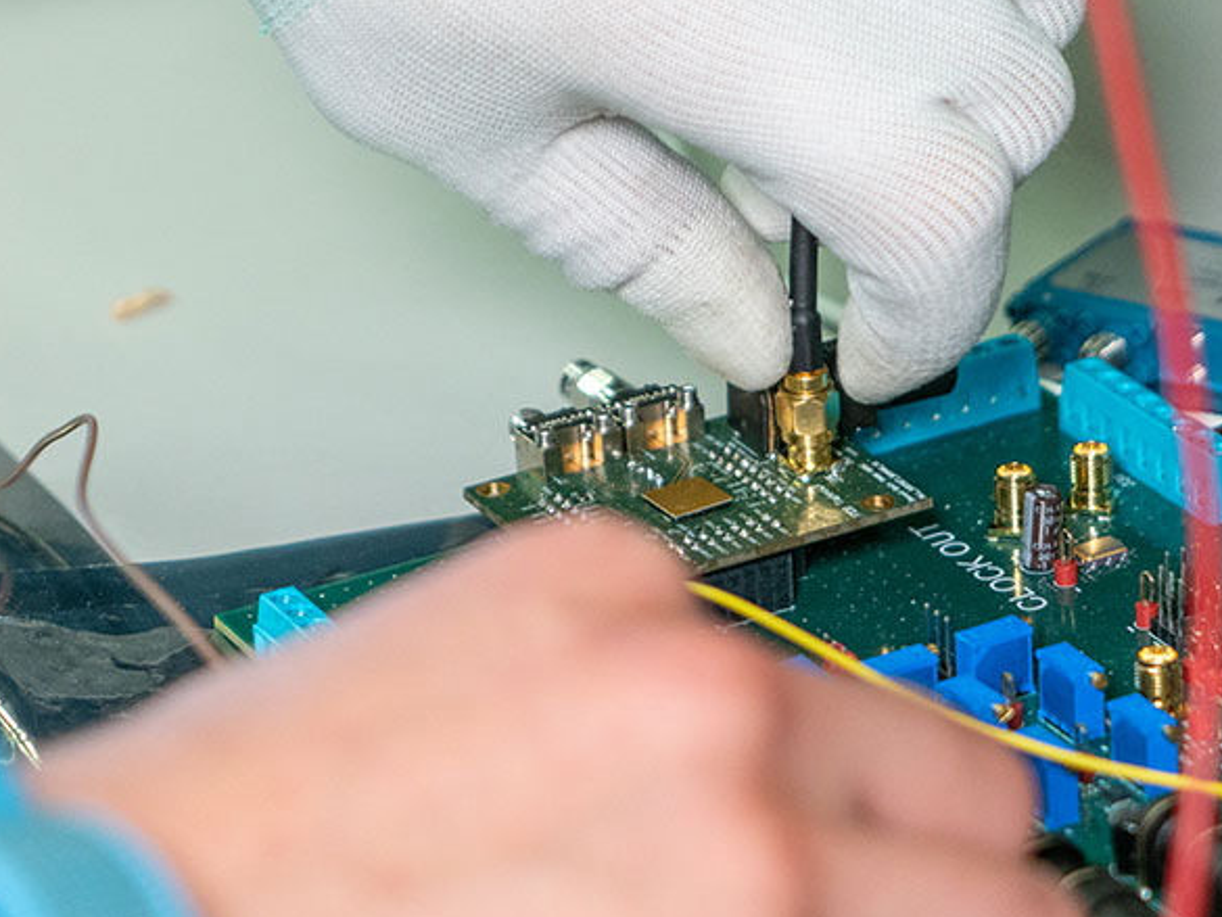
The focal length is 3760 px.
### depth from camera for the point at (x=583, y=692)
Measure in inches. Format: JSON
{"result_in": 16.5}

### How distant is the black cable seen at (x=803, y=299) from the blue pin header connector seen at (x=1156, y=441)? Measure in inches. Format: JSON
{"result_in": 2.4}

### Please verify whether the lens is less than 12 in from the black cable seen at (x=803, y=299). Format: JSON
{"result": false}

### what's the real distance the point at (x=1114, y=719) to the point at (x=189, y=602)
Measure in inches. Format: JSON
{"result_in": 6.0}

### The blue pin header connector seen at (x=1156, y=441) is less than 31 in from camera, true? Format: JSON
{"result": true}

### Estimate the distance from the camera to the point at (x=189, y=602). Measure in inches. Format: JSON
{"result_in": 23.2}

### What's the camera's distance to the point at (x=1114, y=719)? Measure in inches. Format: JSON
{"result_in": 21.3}

